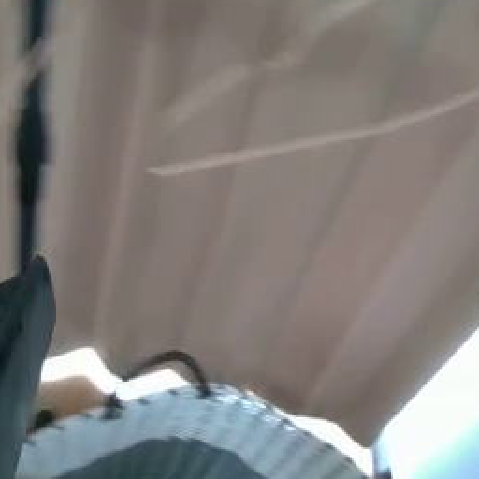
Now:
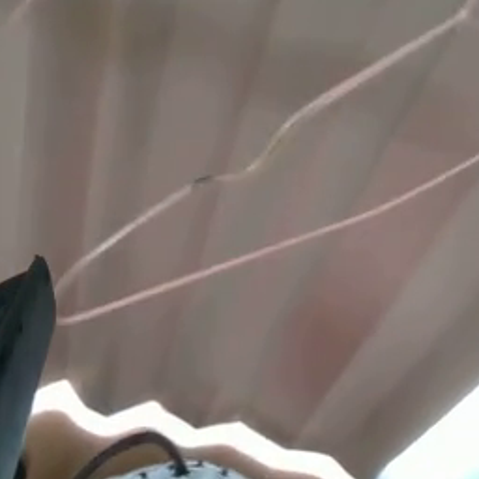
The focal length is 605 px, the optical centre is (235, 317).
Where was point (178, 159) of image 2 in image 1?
[205, 125]
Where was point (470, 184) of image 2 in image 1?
[457, 149]
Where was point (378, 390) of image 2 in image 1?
[379, 354]
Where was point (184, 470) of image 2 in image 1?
[207, 392]
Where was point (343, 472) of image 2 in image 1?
[346, 437]
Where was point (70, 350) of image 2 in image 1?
[96, 319]
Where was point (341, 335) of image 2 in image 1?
[345, 297]
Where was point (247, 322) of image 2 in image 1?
[261, 283]
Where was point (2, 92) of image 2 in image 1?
[59, 62]
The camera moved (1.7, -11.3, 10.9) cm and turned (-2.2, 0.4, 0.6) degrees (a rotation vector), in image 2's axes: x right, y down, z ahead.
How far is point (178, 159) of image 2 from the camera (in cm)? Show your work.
In image 1: (205, 125)
Lens distortion: small
Without the rotation = (205, 125) rotated by (2.2, -0.4, -0.6) degrees = (198, 99)
Shift in y = 99 - 159 = -60 px
Pixels from centre = 99 - 317 = -218 px
Depth = (focal length * move down - pixels from centre * move ahead) / shift = (605 * (-11.3) - (-218) * 10.9) / (-60) = (-6836.5 - (-2376.2)) / (-60) = -4460.3 / (-60) = 74.3 cm
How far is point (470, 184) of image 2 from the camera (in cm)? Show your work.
In image 1: (457, 149)
Lens distortion: small
Without the rotation = (457, 149) rotated by (2.2, -0.4, -0.6) degrees = (453, 122)
Shift in y = 122 - 184 = -62 px
Pixels from centre = 122 - 317 = -195 px
Depth = (focal length * move down - pixels from centre * move ahead) / shift = (605 * (-11.3) - (-195) * 10.9) / (-62) = (-6836.5 - (-2125.5)) / (-62) = -4711 / (-62) = 76.0 cm
